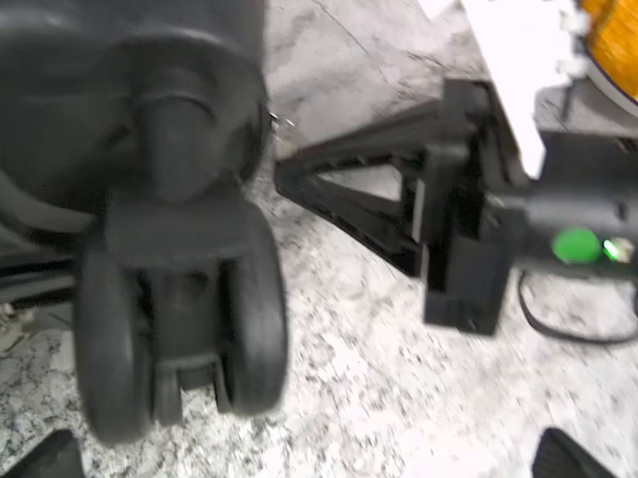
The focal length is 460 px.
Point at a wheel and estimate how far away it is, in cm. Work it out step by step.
Pixel: (112, 329)
Opposite edges: (106, 246), (119, 442)
Span in the image = √((119 - 106)² + (442 - 246)²) = 196 px
Physical span ≈ 3.8 cm
Depth = focal length × physical span / span in the image = 460 × 3.8 / 196 = 8.9 cm
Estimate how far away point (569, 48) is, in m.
0.158
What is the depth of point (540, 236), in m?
0.171
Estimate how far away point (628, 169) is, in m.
0.166
